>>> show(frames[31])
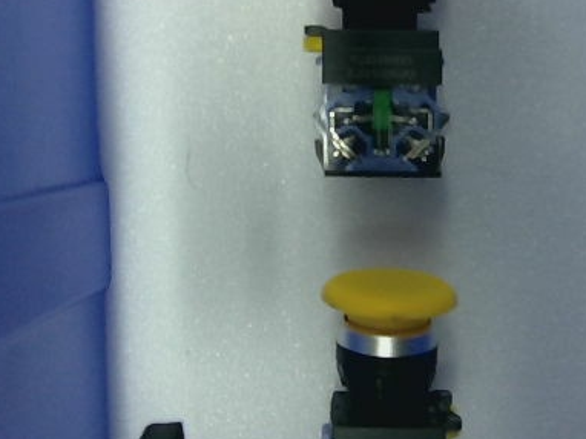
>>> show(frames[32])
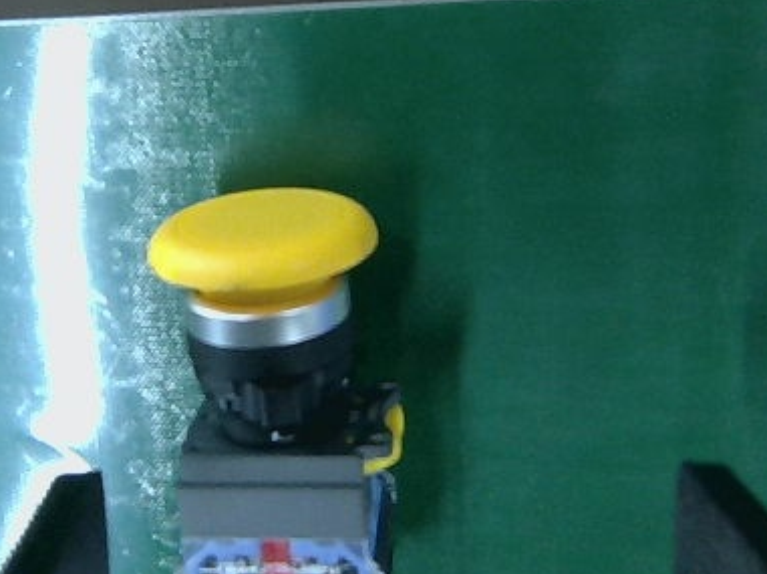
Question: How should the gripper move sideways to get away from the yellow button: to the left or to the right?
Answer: Right.

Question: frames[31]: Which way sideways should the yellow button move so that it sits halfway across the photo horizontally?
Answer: Left.

